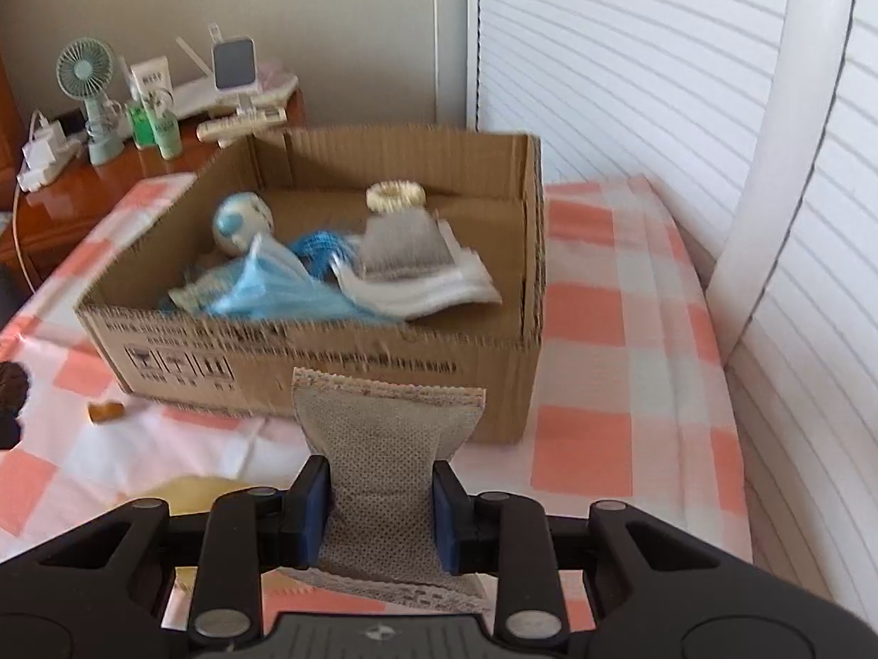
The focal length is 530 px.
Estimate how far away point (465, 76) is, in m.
0.952
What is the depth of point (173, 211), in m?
0.353
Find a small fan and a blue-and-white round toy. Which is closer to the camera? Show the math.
Small fan: at (84, 69), depth ~ 66.1 cm
Blue-and-white round toy: at (241, 215), depth ~ 35.9 cm
Comparison: 35.9 < 66.1
Answer: blue-and-white round toy
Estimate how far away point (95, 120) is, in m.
0.719
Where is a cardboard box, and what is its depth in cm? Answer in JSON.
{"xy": [481, 181], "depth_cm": 42.9}
